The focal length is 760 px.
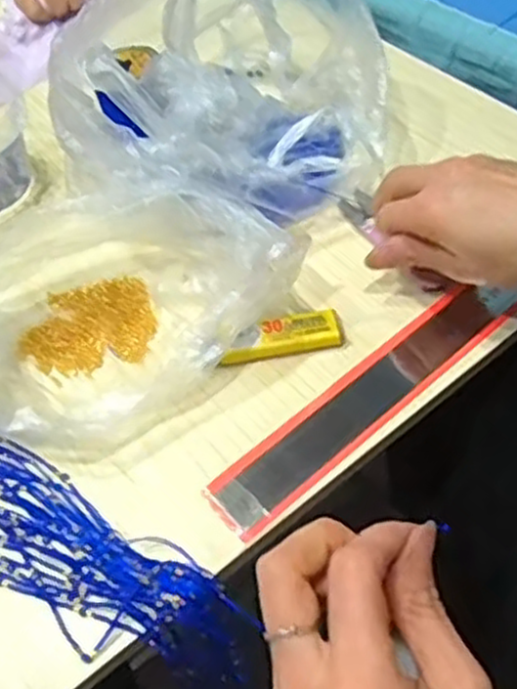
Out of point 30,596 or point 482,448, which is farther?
point 482,448

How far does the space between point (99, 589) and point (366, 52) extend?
1.183 feet

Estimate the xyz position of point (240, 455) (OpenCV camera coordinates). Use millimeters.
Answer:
(-9, 55, 392)

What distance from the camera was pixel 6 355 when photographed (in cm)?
42.5

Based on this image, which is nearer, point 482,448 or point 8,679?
point 8,679

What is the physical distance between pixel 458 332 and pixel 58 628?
0.284 meters

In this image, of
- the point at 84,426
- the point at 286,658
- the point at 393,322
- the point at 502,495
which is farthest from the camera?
the point at 502,495

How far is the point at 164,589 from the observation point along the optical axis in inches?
13.72

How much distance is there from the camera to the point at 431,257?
0.403 meters

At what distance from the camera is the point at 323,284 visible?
454 millimetres

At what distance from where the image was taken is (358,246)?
1.546 feet

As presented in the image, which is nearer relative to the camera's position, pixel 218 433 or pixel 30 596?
pixel 30 596

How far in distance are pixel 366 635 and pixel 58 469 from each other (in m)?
0.195

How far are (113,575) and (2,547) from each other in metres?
0.056

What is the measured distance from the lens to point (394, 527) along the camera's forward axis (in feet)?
0.926

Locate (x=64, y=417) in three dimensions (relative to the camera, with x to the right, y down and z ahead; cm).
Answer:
(-9.7, 3.6, 38.3)

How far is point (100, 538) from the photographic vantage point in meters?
0.366

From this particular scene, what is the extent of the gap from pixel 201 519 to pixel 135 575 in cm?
3.9

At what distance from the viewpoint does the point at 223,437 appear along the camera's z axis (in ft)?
1.306

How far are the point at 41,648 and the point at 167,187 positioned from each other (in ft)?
0.778

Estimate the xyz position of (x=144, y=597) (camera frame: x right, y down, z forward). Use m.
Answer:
(-0.050, 0.110, 0.347)

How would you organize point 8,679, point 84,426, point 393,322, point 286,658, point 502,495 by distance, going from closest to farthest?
point 286,658 → point 8,679 → point 84,426 → point 393,322 → point 502,495

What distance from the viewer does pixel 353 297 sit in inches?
17.62
